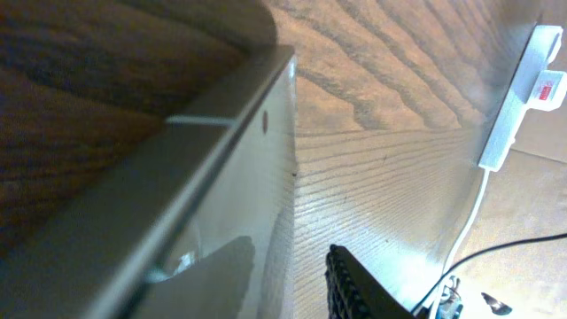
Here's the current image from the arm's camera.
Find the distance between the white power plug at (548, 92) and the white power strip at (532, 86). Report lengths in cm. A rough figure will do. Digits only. 2
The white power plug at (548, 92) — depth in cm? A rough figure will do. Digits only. 37
